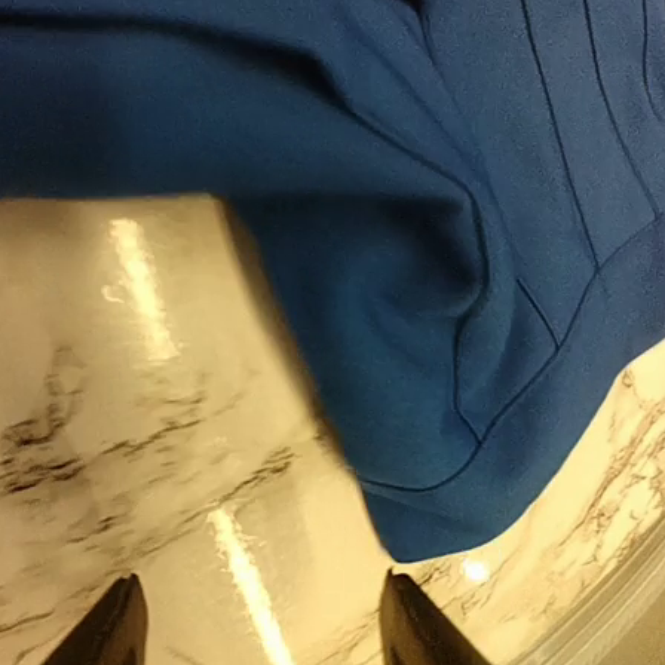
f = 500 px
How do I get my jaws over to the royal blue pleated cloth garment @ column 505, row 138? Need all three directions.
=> 6.9 centimetres to the right, then 8.9 centimetres up, then 7.4 centimetres forward.
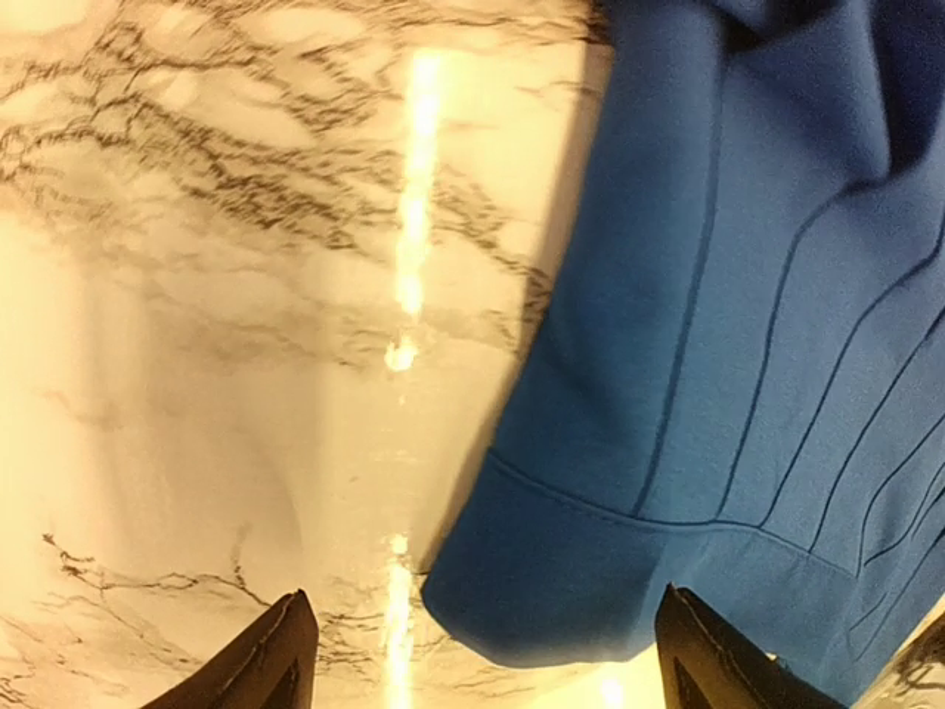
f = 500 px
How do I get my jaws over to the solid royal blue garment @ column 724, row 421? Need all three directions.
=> 6.4 centimetres to the right, then 2.2 centimetres up, then 4.2 centimetres forward.
